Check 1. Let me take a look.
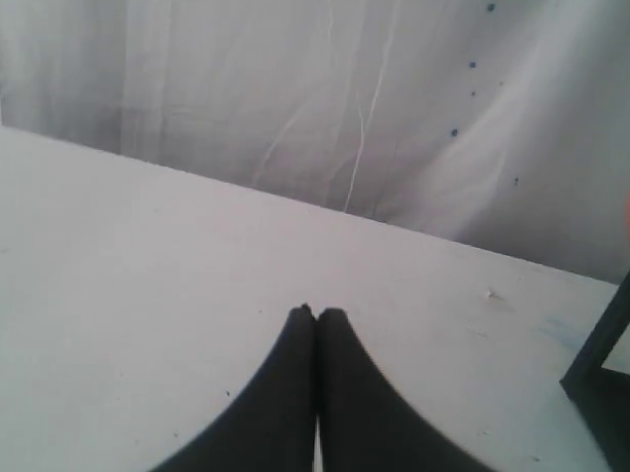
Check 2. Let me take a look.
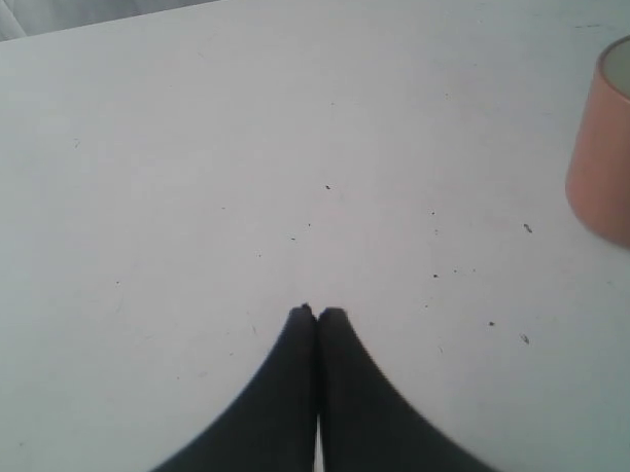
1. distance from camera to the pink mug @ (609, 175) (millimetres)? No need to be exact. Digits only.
252
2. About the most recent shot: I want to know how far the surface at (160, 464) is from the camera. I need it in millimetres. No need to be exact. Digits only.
236
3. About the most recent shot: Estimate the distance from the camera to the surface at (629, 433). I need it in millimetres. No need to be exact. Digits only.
210
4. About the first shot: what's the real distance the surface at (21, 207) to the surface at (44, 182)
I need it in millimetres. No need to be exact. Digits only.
75
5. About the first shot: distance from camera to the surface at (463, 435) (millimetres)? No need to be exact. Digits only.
407
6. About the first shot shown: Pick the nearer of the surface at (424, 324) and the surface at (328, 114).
surface at (424, 324)
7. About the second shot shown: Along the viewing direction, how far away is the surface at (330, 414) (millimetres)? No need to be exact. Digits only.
77
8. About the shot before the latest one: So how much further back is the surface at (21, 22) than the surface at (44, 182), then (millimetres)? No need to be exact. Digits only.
108
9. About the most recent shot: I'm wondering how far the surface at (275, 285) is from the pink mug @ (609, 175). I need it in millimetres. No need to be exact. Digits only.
184
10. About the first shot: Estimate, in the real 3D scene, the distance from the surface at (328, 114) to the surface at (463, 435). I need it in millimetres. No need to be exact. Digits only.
508
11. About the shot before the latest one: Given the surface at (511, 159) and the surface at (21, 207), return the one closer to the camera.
surface at (21, 207)
